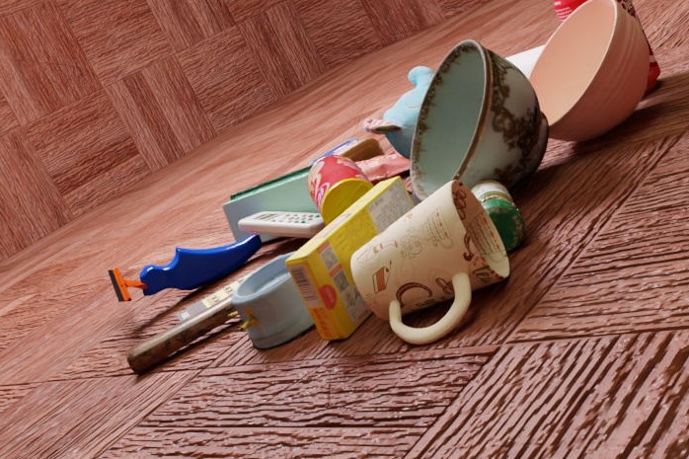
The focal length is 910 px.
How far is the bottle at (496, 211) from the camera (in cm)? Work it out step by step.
Opposite edges: (482, 181), (519, 246)
Real size ≈ 6.2 cm
Apparent size = √((519 − 482)² + (246 − 181)²) = 75 px
Distance from the camera = focal length × real size / apparent size = 910 × 6.2 / 75 = 75.2 cm
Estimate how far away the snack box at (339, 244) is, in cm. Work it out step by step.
Opposite edges: (301, 297), (414, 203)
Real size ≈ 12.3 cm
Apparent size = √((414 − 301)² + (297 − 203)²) = 147 px
Distance from the camera = focal length × real size / apparent size = 910 × 12.3 / 147 = 76.1 cm
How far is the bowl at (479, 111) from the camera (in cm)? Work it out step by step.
Opposite edges: (468, 40), (468, 187)
Real size ≈ 14.1 cm
Apparent size = 187 − 40 = 147 px
Distance from the camera = focal length × real size / apparent size = 910 × 14.1 / 147 = 87.3 cm
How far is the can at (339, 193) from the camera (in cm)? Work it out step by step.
Opposite edges: (314, 202), (359, 166)
Real size ≈ 6.4 cm
Apparent size = √((359 − 314)² + (202 − 166)²) = 58 px
Distance from the camera = focal length × real size / apparent size = 910 × 6.4 / 58 = 100.4 cm
